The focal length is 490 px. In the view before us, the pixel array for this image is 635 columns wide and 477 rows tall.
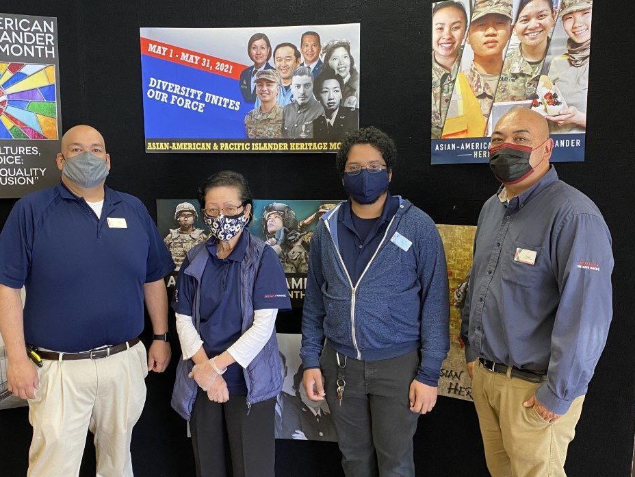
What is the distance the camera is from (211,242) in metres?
2.13

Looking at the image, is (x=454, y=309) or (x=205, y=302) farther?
(x=454, y=309)

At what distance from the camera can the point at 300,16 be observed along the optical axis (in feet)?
8.18

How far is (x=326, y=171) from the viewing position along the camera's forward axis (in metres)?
2.58

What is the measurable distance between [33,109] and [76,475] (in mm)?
1816

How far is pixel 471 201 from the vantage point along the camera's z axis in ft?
8.04

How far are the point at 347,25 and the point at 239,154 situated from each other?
85 cm

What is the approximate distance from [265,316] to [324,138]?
3.30 feet

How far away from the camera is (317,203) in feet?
8.51

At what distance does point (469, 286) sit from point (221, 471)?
1351mm

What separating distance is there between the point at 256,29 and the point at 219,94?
38cm

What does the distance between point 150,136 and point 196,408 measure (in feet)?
4.68

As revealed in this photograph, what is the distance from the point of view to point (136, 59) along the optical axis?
99.5 inches

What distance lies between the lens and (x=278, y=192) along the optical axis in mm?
2618

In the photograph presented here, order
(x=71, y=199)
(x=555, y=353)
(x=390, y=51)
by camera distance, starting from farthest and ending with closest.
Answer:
(x=390, y=51) → (x=71, y=199) → (x=555, y=353)

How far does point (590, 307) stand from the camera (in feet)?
5.50

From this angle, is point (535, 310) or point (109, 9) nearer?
point (535, 310)

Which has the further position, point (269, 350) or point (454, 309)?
point (454, 309)

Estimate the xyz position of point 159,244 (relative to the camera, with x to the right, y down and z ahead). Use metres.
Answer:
(-0.78, 0.03, 2.37)

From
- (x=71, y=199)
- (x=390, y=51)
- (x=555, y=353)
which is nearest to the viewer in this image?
(x=555, y=353)

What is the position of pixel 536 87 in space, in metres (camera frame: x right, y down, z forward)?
(0.97, -0.67, 2.27)

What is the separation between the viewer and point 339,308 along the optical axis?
206 cm

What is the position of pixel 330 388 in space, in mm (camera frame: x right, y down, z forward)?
(55, 659, 2154)
